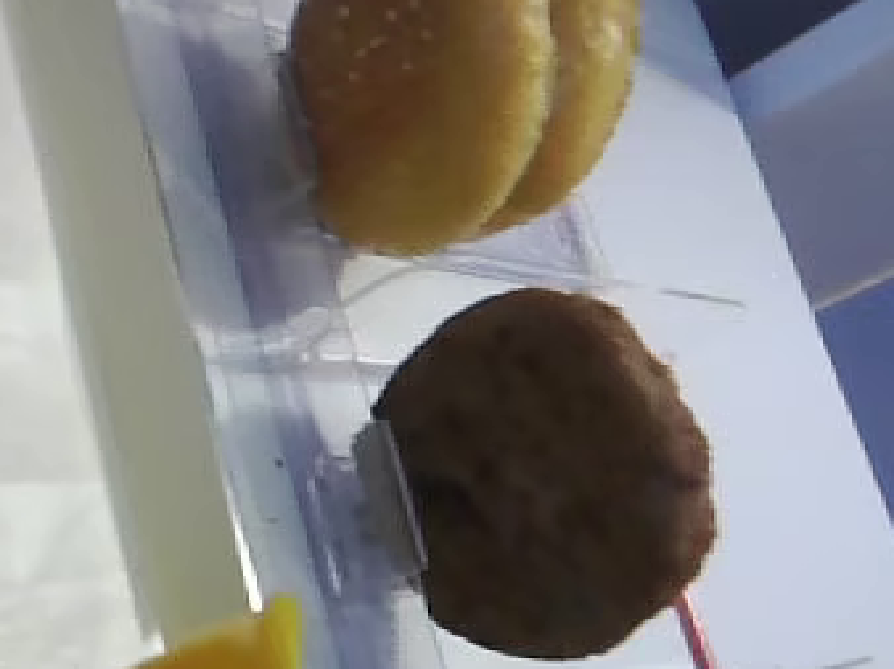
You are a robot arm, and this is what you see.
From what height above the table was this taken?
About 8.8 in.

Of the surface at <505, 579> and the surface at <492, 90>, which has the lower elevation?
The surface at <505, 579>.

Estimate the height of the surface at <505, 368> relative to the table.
About 2.3 in.

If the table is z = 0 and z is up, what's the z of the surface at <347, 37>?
About 2.2 in.

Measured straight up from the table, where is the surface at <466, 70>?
About 3.2 in.

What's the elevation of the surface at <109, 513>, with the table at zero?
About 0.0 in.

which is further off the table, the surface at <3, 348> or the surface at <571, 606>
The surface at <571, 606>.

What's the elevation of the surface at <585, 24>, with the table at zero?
About 3.6 in.

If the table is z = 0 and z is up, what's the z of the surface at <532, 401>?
About 2.5 in.

